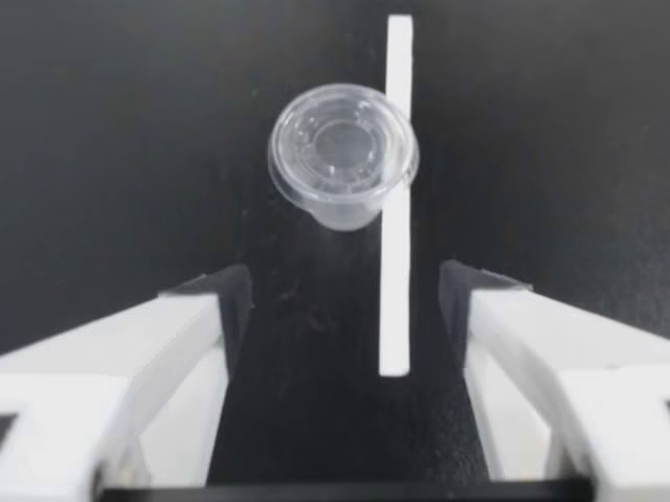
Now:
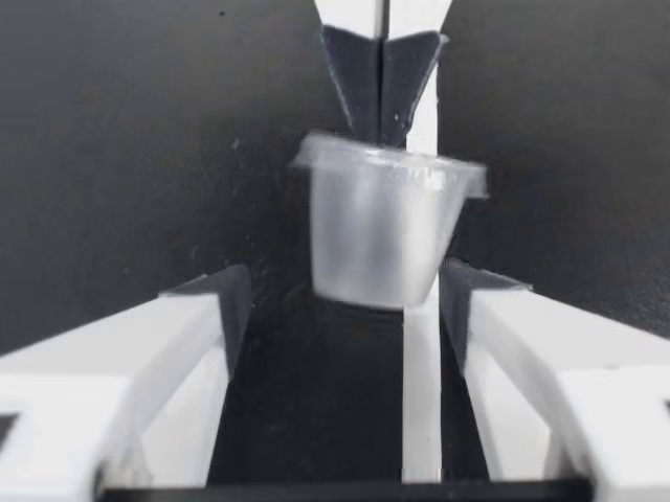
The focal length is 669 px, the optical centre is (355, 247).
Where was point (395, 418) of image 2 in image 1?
[375, 291]
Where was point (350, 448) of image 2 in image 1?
[343, 310]
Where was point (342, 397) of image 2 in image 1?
[338, 277]
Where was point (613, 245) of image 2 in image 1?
[539, 171]
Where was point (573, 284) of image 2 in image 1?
[508, 199]
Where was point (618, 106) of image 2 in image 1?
[550, 68]
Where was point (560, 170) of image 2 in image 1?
[503, 116]
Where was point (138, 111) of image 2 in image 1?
[179, 69]
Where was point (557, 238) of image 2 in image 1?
[498, 166]
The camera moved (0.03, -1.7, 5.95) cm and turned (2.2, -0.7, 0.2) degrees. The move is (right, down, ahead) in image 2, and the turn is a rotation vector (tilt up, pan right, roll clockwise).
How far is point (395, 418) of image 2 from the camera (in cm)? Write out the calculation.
Same point in image 1: (375, 291)
Lens distortion: small
Without the rotation = (375, 291) rotated by (-2.2, 0.7, -0.2) degrees = (383, 317)
Shift in y = 317 − 418 = -101 px
Pixels from centre = 317 − 247 = 70 px
Depth = (focal length × move down − pixels from centre × move ahead) ÷ shift = (669 × (-1.7) − 70 × 5.95) ÷ (-101) = (-1137.3 − 416.5) ÷ (-101) = -1553.8 ÷ (-101) = 15.4 cm
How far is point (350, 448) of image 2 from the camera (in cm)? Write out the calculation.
Same point in image 1: (343, 310)
Lens distortion: small
Without the rotation = (343, 310) rotated by (-2.2, 0.7, -0.2) degrees = (351, 336)
Shift in y = 336 − 448 = -112 px
Pixels from centre = 336 − 247 = 89 px
Depth = (focal length × move down − pixels from centre × move ahead) ÷ shift = (669 × (-1.7) − 89 × 5.95) ÷ (-112) = (-1137.3 − 529.55) ÷ (-112) = -1666.85 ÷ (-112) = 14.9 cm
